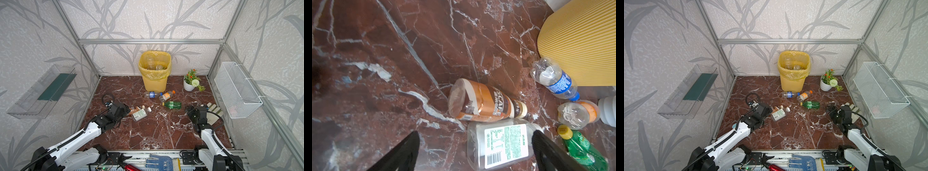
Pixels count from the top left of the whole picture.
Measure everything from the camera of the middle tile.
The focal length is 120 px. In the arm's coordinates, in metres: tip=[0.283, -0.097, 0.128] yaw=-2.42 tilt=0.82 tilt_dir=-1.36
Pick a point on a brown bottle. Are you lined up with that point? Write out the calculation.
Brown bottle: pixel (482, 101)
Spot straight below the gripper: (442, 118)
Offset right in the picture ≈ 0.043 m
Offset up in the picture ≈ 0.028 m
Picture right, in the arm's axes = (cos(yaw), sin(yaw)) = (cos(-2.42), sin(-2.42)) = (-0.751, -0.661)
Picture up, in the arm's axes = (-sin(yaw), cos(yaw)) = (0.661, -0.751)
Move = offset right * picture right + offset up * picture up = 0.043 * (-0.751, -0.661) + 0.028 * (0.661, -0.751) = (-0.014, -0.049) m
New position = tip + move = (0.283, -0.097) + (-0.014, -0.049) = (0.269, -0.146) m
Length of the move = sqrt((-0.014)^2 + (-0.049)^2) = 0.051 m
Lined up (within 0.02 m)? 0.051 >= 0.02, so no
